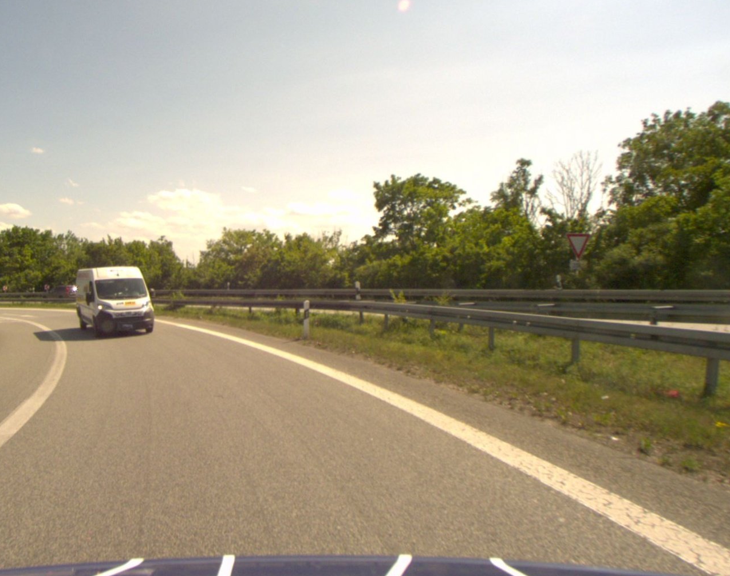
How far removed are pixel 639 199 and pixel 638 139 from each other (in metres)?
3.86

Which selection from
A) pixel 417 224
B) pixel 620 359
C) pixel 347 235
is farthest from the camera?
pixel 347 235

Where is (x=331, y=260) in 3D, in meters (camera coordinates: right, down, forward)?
(-2.84, -2.07, 39.84)

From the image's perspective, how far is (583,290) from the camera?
74.7 feet

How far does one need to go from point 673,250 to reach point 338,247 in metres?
25.4

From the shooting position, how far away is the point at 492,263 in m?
25.9

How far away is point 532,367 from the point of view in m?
9.46

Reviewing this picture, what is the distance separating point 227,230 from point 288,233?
6.45 metres

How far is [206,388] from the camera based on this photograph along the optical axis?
27.2 feet

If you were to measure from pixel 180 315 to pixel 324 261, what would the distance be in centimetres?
1463

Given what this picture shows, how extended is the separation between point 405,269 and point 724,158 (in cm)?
1425

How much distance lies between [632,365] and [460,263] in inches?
826

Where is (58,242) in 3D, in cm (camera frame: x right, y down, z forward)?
(-4408, -666, 6710)

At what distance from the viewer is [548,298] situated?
22.6 meters

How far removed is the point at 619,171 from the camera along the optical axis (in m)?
30.4

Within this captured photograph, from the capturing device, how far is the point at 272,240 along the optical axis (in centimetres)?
5256

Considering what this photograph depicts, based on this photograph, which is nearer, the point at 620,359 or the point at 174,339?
the point at 620,359

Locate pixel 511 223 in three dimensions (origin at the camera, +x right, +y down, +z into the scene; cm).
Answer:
(738, -350, 3168)

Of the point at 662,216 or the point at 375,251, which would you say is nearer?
the point at 662,216

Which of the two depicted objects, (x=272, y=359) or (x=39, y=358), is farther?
(x=39, y=358)

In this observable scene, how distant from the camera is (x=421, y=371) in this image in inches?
377

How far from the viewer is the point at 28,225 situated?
6806 centimetres

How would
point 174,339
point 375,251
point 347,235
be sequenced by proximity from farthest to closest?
point 347,235
point 375,251
point 174,339
